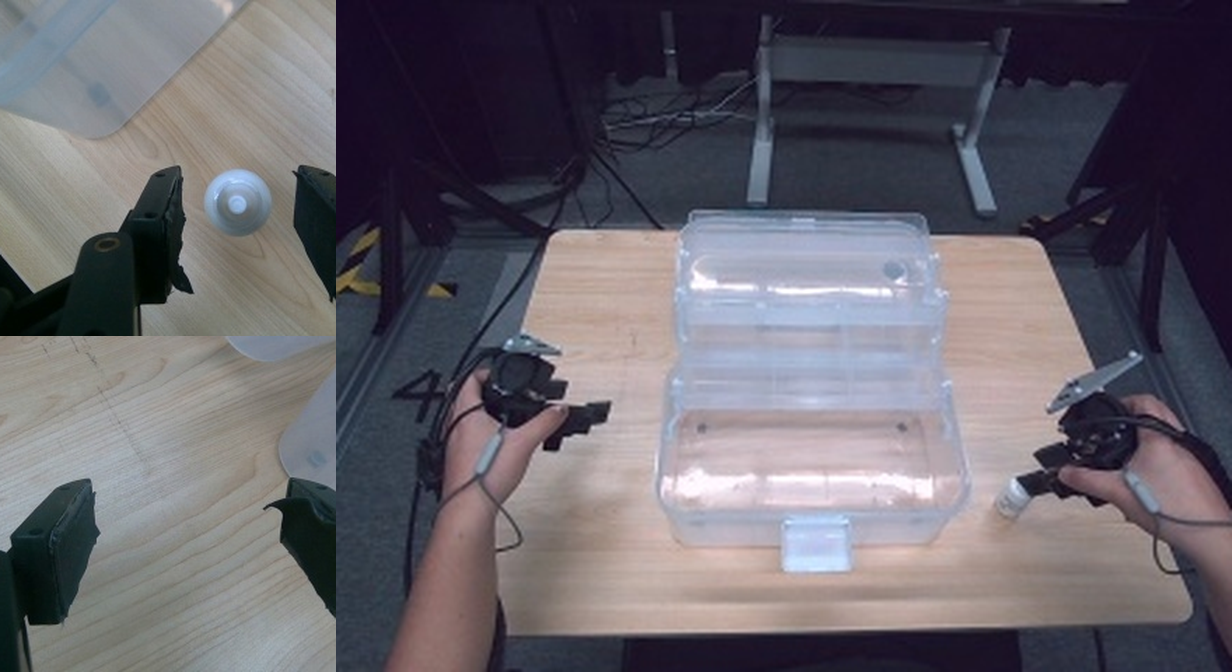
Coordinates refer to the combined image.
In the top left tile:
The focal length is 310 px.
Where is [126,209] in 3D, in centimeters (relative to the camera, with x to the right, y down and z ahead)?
(-2.5, 2.6, 19.6)

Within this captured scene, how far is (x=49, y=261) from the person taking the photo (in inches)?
7.98

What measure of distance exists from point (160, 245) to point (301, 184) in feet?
0.162

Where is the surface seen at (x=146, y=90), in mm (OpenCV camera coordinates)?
(-13, -50, 198)

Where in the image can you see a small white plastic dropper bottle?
[237,203]

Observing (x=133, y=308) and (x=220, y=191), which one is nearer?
(x=133, y=308)

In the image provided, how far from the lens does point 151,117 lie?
19.7 centimetres

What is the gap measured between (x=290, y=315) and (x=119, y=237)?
0.473 ft

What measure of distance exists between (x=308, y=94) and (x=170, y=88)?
8.7 centimetres

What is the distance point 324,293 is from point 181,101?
14.4 cm

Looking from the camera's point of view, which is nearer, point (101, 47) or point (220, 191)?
point (220, 191)

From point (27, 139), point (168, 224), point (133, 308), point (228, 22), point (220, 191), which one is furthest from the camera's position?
point (27, 139)

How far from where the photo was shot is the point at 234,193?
12.5 centimetres

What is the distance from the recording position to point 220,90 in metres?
0.189

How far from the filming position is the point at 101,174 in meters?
0.201

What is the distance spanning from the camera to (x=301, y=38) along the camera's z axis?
180mm

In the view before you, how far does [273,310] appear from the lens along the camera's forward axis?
17.1 cm

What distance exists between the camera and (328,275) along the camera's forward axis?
0.241 feet
